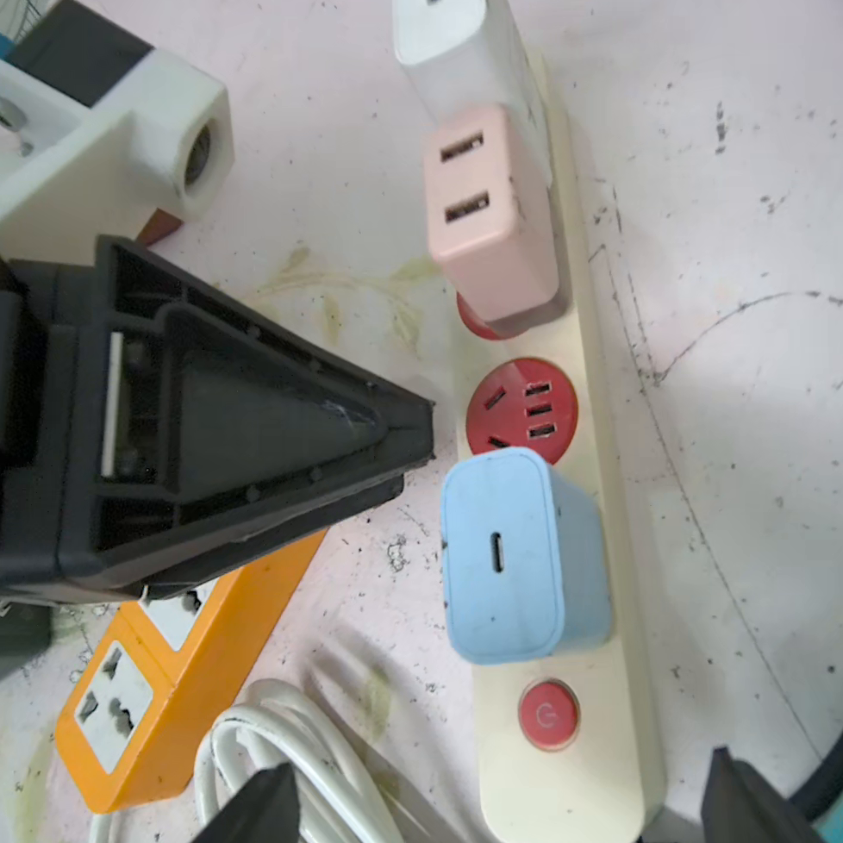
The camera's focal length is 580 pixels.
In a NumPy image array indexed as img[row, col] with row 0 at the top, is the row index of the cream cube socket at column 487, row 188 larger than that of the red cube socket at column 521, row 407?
No

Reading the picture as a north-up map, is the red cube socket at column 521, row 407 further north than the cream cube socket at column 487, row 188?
No

